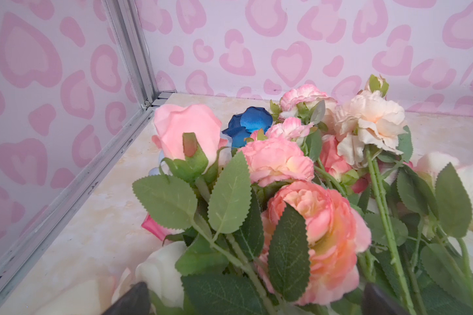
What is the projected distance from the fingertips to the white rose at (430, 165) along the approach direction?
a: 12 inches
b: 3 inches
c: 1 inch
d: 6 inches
d: 6 inches
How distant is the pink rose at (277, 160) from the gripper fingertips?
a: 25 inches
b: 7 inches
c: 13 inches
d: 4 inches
d: 4 inches
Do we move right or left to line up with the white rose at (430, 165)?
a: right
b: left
a: right
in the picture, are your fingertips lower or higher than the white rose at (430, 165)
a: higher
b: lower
b: lower
